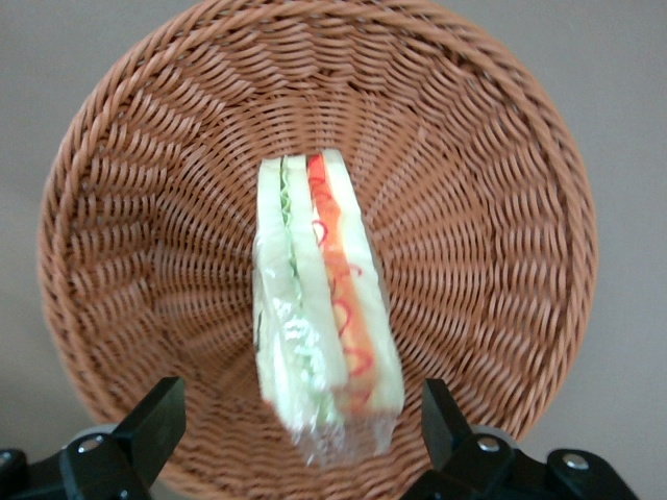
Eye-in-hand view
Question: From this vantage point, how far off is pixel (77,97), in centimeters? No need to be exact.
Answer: 25 centimeters

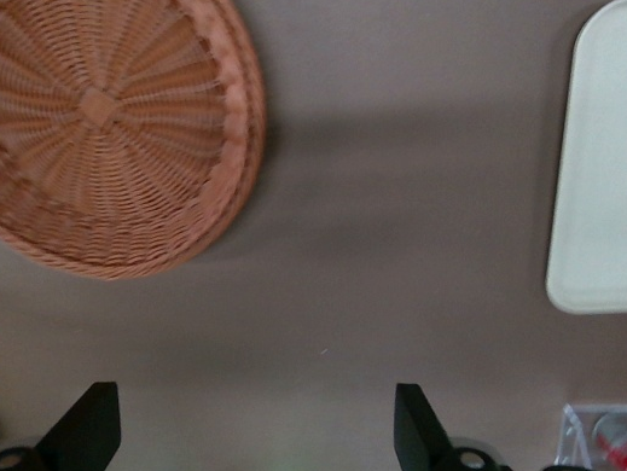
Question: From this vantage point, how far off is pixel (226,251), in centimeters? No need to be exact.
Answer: 45 centimeters

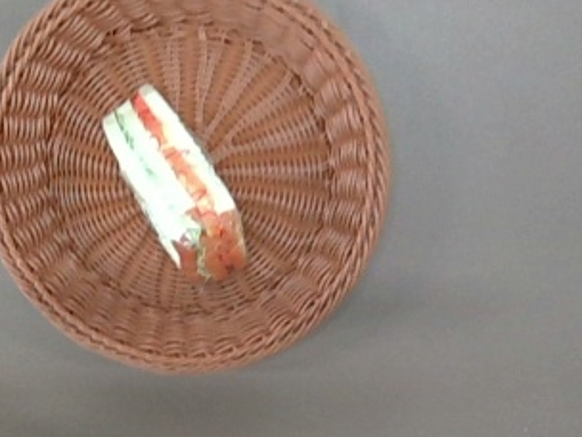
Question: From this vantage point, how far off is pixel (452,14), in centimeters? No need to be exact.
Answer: 58 centimeters

